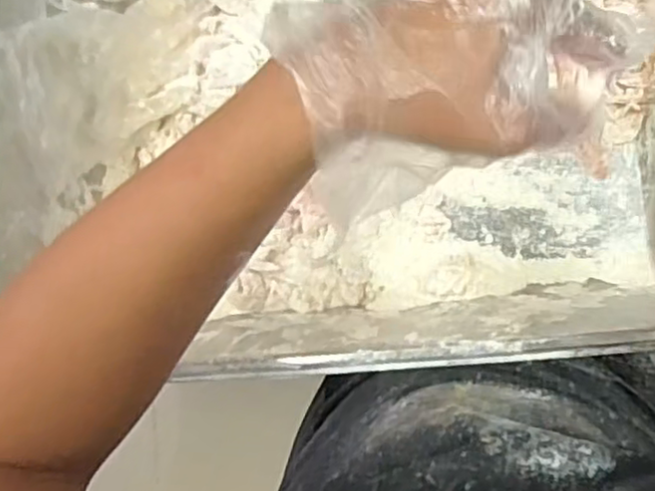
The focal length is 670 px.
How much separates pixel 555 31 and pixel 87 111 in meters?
0.38

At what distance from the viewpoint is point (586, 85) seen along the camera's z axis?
28.3 cm

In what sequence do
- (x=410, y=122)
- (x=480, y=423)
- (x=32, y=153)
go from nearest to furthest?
(x=410, y=122), (x=480, y=423), (x=32, y=153)

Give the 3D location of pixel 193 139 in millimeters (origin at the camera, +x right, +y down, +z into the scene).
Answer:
(-50, -43, 268)

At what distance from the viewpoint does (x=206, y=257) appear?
27.1 centimetres

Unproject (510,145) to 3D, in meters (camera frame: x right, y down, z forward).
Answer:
(0.071, -0.038, 0.246)

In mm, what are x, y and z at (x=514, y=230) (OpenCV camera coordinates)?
(152, -13, 521)

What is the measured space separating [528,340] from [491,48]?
203 mm

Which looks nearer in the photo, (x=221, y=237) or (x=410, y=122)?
(x=410, y=122)

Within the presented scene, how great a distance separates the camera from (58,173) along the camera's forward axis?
50.7 centimetres

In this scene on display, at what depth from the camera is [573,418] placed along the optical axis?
377 mm

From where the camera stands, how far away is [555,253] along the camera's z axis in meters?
0.51

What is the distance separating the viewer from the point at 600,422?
15.12 inches

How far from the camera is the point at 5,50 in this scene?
0.45 metres

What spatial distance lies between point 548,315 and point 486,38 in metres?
0.24

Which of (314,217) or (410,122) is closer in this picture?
(410,122)

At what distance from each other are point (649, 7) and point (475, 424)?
341 millimetres

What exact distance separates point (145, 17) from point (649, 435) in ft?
1.56

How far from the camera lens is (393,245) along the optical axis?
535 mm

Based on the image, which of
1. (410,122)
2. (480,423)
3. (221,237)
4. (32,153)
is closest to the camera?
(410,122)

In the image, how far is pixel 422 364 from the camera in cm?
40.1

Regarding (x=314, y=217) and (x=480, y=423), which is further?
(x=314, y=217)
